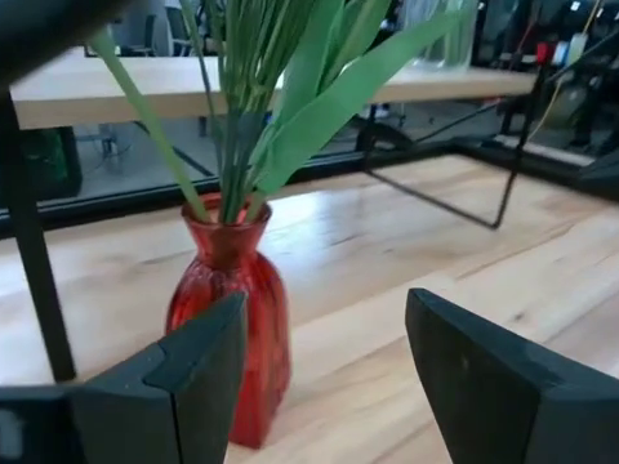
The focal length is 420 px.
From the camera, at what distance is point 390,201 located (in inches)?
19.29

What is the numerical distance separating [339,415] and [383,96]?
198 mm

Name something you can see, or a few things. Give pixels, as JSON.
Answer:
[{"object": "ribbed red glass vase", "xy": [266, 329]}]

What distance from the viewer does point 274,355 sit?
195mm

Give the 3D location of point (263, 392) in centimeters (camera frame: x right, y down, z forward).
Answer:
(-2.1, 7.4, 19.1)

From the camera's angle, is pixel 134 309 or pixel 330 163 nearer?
pixel 134 309

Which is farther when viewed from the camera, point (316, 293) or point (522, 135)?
point (522, 135)

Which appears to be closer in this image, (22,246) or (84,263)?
(22,246)

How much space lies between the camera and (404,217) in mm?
454

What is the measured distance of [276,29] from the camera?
0.15 m

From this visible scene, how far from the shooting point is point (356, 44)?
165 mm

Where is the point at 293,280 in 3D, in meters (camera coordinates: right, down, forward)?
(-0.013, 0.038, 0.327)

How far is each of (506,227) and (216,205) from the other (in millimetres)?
366

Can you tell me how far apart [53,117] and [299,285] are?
0.659ft

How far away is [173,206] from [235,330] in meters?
0.38

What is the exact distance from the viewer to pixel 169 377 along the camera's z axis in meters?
0.06

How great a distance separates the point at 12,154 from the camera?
170mm

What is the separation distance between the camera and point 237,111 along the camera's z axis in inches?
6.32
